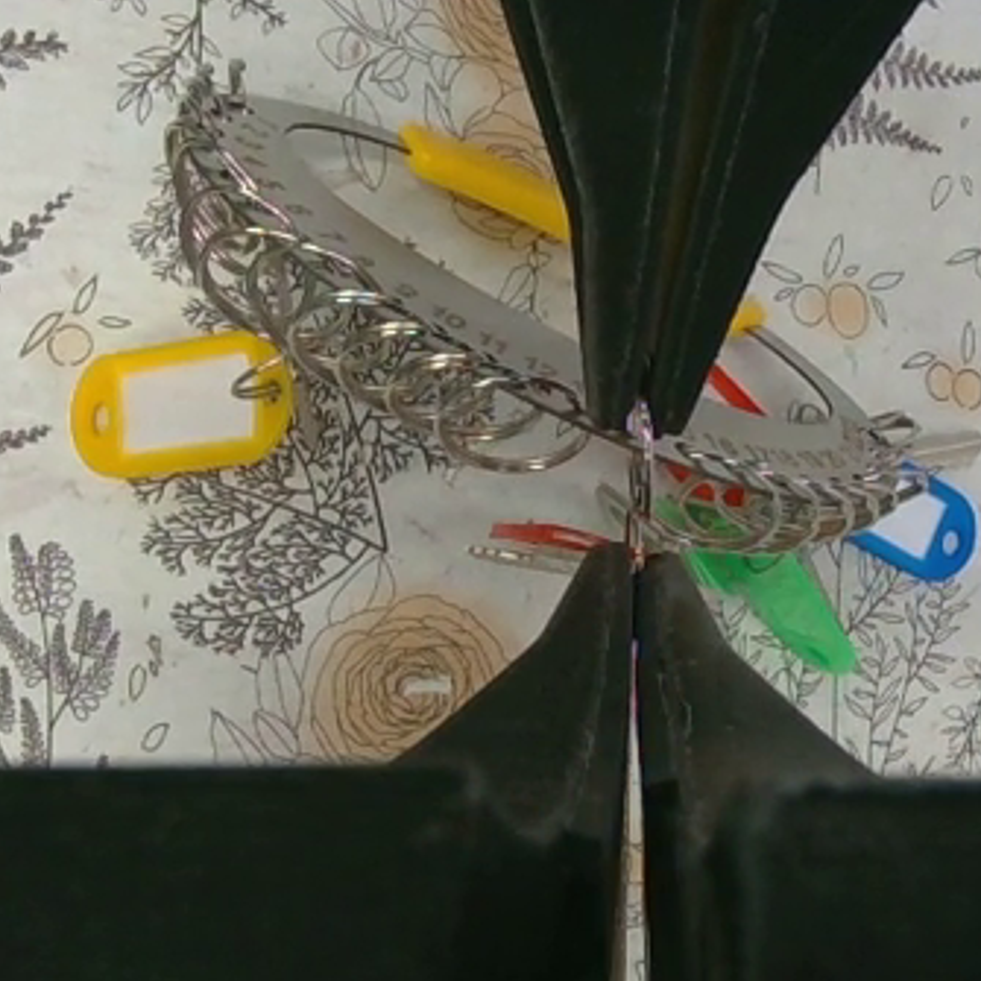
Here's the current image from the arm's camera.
(1) With an aperture of 1 cm, is the gripper too narrow for the yellow tag at pixel (x=153, y=408)? True or false?
Solution: true
(2) Which direction, right or left, gets the yellow tag at pixel (x=153, y=408) over to the blue tag at pixel (x=929, y=534)?
Solution: right
